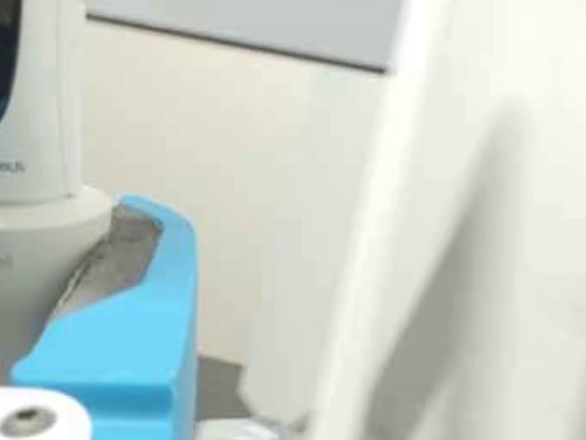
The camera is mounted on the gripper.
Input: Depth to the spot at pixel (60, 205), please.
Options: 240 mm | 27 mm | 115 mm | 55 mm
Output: 115 mm
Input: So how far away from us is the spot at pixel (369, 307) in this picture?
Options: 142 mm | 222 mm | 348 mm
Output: 348 mm
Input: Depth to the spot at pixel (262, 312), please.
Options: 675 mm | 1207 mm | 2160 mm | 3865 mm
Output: 675 mm
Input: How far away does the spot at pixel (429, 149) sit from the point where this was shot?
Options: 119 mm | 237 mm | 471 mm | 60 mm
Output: 471 mm
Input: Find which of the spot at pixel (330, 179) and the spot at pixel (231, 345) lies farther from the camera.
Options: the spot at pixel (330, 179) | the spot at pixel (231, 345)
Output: the spot at pixel (231, 345)
